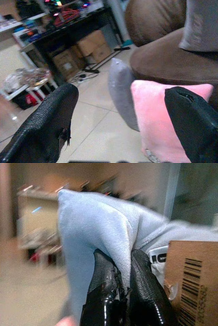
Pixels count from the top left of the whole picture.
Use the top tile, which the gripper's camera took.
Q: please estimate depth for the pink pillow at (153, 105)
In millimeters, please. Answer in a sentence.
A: Along the camera's viewing axis, the pink pillow at (153, 105) is 476mm out.
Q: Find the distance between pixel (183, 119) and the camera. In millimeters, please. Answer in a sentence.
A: From the lens, pixel (183, 119) is about 80mm away.
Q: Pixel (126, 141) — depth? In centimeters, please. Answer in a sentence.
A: Seen from the camera, pixel (126, 141) lies at a depth of 78.7cm.
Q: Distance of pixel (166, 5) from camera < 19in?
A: no
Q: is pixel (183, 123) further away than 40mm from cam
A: yes
